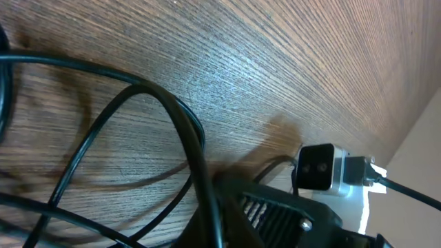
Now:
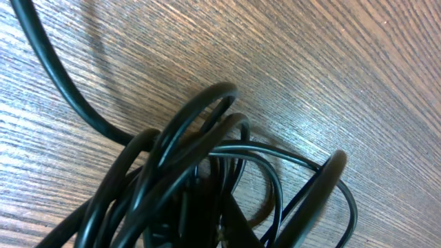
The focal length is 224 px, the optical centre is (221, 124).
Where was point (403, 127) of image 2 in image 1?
[243, 43]
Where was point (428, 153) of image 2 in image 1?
[277, 70]
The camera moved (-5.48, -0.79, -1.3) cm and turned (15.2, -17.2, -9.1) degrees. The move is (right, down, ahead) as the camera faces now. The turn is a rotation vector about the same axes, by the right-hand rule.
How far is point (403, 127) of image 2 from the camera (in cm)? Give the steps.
Same point in image 1: (243, 43)
Lens distortion: small
With the camera's turn undone = (243, 43) rotated by (-15.2, 17.2, 9.1) degrees = (320, 112)
Shift in x = 320 - 403 = -83 px
Pixels from centre = 320 - 221 = 99 px
Depth = (focal length * move right - pixels from centre * move ahead) / shift = (224 * (-5.48) - 99 * (-1.3)) / (-83) = (-1227.52 - (-128.7)) / (-83) = -1098.82 / (-83) = 13.2 cm
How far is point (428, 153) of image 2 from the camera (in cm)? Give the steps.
Same point in image 1: (277, 70)
Lens distortion: small
With the camera's turn undone = (277, 70) rotated by (-15.2, 17.2, 9.1) degrees = (359, 144)
Shift in x = 359 - 428 = -69 px
Pixels from centre = 359 - 221 = 138 px
Depth = (focal length * move right - pixels from centre * move ahead) / shift = (224 * (-5.48) - 138 * (-1.3)) / (-69) = (-1227.52 - (-179.4)) / (-69) = -1048.12 / (-69) = 15.2 cm
